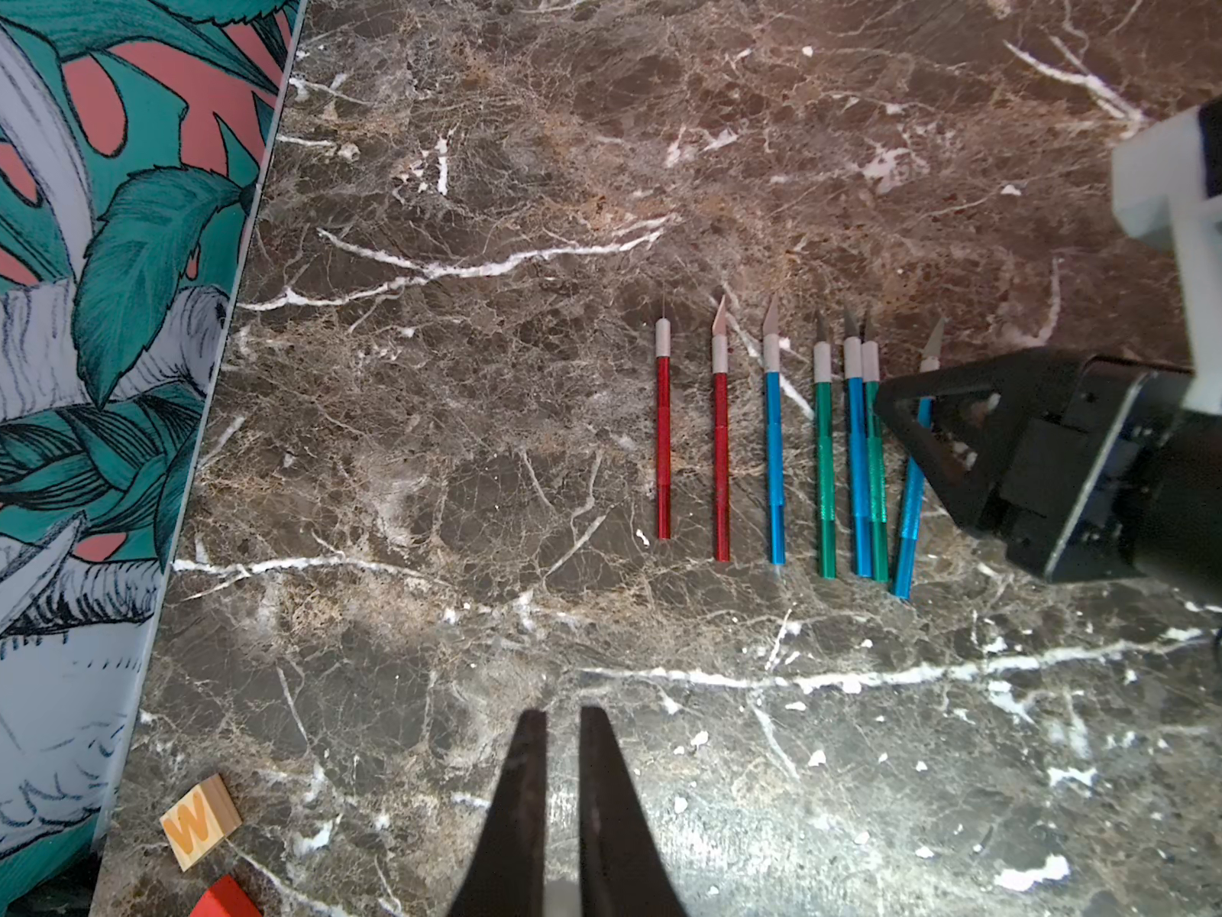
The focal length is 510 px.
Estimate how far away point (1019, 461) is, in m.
0.17
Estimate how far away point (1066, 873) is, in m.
0.22
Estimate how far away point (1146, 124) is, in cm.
27.1
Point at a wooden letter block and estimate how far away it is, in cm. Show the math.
Position in the image: (201, 819)
Opposite edges: (181, 799), (217, 842)
Size in pixels = sqrt((217 - 181)^2 + (842 - 799)^2) = 56 px
Physical size ≈ 3.0 cm
Distance = focal length * physical size / size in pixels = 510 * 3.0 / 56 = 27.3 cm
